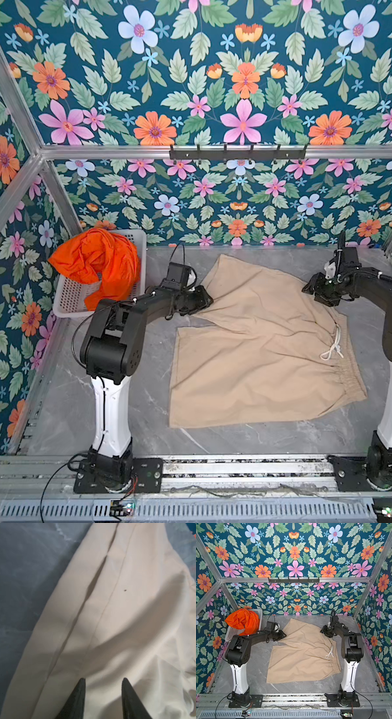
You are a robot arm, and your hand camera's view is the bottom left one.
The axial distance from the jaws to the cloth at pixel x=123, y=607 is 6 centimetres.
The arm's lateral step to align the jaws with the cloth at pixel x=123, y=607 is 2 centimetres to the right.
